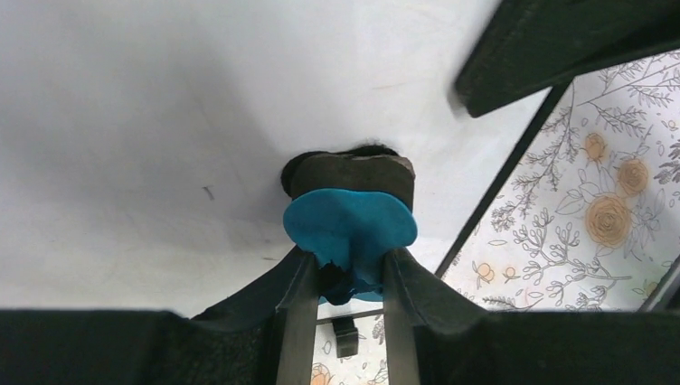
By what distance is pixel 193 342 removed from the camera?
0.139ft

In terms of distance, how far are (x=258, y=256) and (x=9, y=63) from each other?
87mm

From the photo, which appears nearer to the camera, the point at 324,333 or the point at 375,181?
the point at 375,181

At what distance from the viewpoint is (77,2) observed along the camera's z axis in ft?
0.22

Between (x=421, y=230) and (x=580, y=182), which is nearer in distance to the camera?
(x=421, y=230)

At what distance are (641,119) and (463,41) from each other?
28.3cm

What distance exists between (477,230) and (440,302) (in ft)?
0.66

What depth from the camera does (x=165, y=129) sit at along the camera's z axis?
0.09 meters

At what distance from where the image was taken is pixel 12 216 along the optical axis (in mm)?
102

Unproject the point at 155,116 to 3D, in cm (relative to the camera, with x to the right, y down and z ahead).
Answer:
(-4.2, -1.7, 8.9)

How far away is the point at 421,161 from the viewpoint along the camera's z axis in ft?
0.40

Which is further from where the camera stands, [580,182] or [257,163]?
[580,182]

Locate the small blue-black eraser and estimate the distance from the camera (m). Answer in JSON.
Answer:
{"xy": [350, 211], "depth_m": 0.110}

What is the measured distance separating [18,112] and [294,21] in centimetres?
5.9

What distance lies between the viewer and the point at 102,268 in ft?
0.42

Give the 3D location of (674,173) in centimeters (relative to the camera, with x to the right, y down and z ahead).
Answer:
(26.3, -1.5, 29.1)

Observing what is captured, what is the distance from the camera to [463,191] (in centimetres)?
13.9

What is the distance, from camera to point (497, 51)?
0.303 ft
